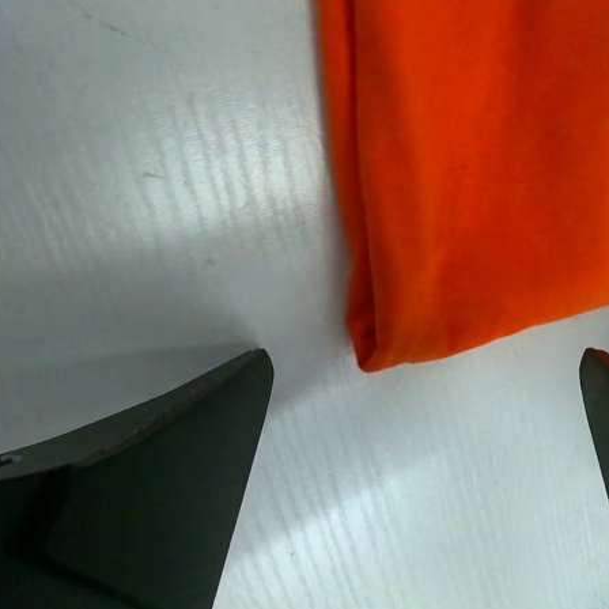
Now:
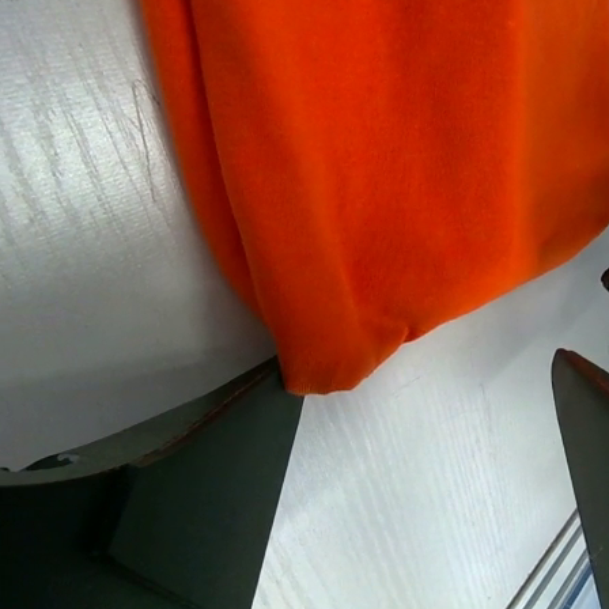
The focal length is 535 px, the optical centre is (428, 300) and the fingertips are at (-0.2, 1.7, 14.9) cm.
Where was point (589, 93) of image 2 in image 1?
out of view
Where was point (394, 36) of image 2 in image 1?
[513, 68]
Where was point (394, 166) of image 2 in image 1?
[502, 178]
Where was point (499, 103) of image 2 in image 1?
[604, 128]
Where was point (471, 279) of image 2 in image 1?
[565, 285]
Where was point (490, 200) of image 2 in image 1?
[589, 214]
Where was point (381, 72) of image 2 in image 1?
[498, 98]
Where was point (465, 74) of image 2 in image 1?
[573, 101]
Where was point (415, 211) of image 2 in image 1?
[517, 218]
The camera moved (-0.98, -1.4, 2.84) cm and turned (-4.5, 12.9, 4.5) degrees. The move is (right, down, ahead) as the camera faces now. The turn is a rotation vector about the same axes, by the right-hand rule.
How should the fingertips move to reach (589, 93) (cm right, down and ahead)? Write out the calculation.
Same point in image 1: out of view, so can't triangulate
Estimated depth ≈ 20.4 cm
Right of the camera = (x - centre x) × depth / focal length = (589 - 428) × 20.4 / 535 = 6.1 cm
Down from the camera = (y - centre y) × depth / focal length = (93 - 300) × 20.4 / 535 = -7.9 cm
Offset = (right, down, depth) - fingertips = (6.1, -7.9, 20.4) - (-0.2, 1.7, 14.9) = (6.3, -9.6, 5.5) cm
If I closed now, would that point be between the fingertips? no
